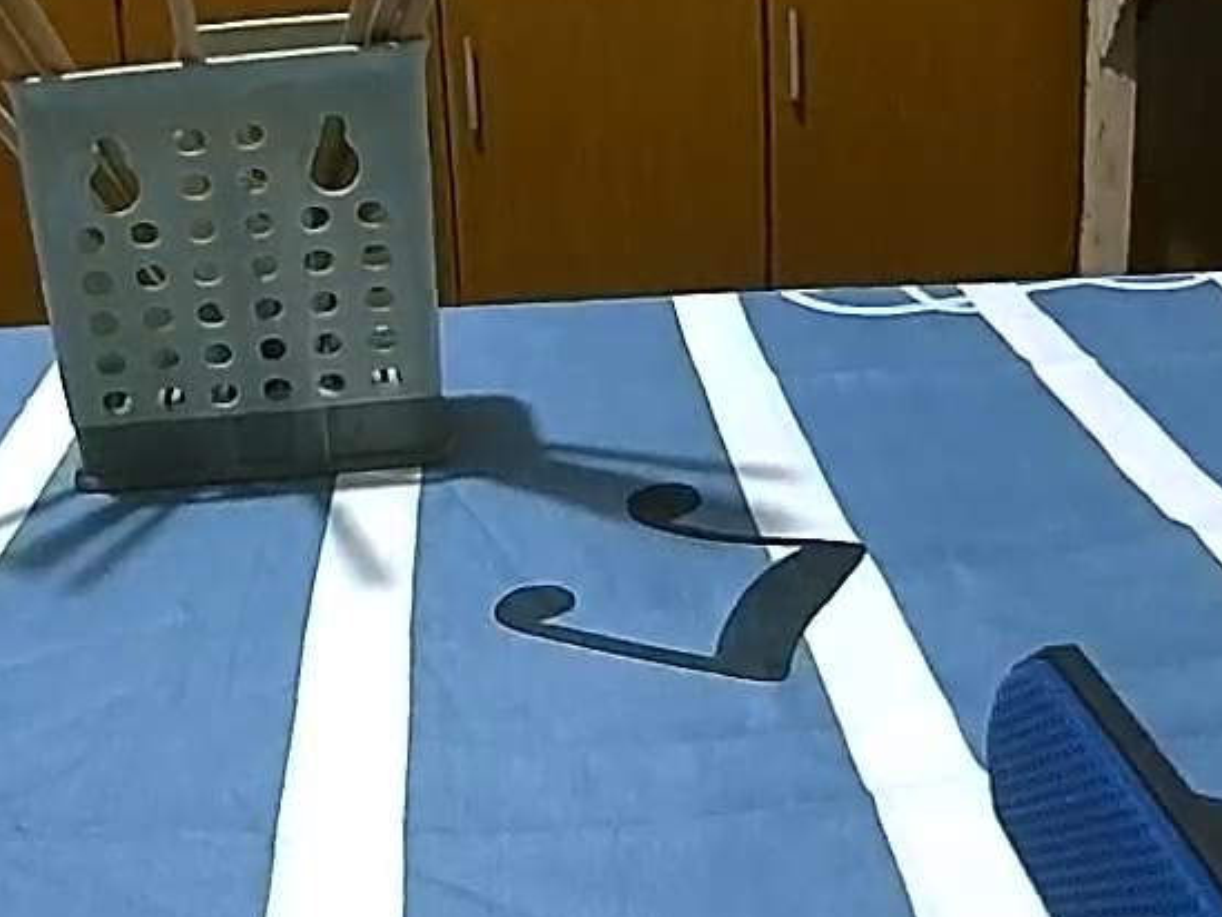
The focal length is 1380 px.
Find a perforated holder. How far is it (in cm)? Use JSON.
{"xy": [232, 221], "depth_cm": 44.0}
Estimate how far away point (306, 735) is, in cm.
32.9
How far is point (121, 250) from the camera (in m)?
0.442
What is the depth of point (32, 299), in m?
1.748
